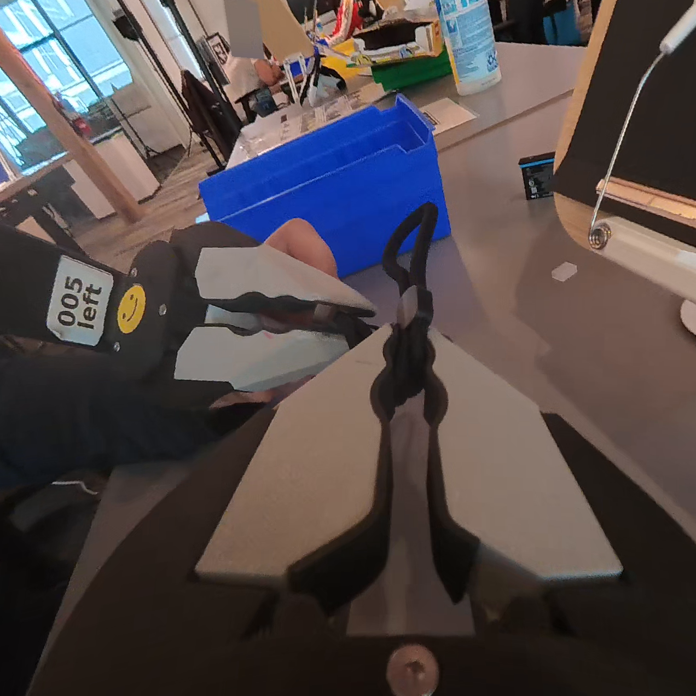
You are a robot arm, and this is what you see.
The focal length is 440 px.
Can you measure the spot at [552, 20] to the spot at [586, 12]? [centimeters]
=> 111.9
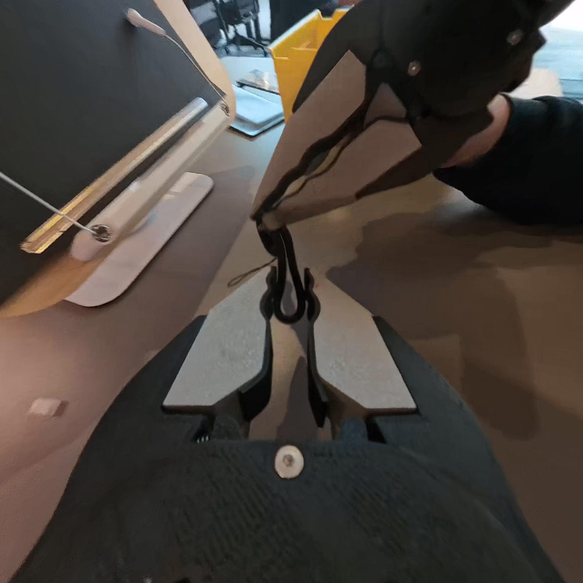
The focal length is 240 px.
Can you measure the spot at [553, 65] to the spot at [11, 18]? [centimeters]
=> 395.1
